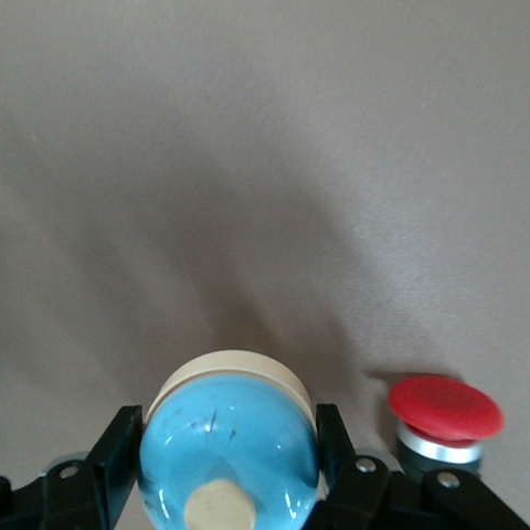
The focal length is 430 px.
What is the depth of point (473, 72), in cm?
15.5
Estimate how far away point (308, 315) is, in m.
0.170
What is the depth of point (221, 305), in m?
0.172
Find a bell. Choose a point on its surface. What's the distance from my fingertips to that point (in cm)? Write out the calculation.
Where the fingertips would meet: at (228, 422), depth ≈ 16.4 cm
Bell: at (230, 410), depth ≈ 12.7 cm
Forward = object depth − fingertip depth = 12.7 − 16.4 = -3.7 cm
Right of the fingertips ≈ 0.3 cm
Down from the fingertips ≈ -1.7 cm
Total distance = √(forward² + right² + down²) = √((-3.7)² + 0.3² + (-1.7)²) = 4.1 cm
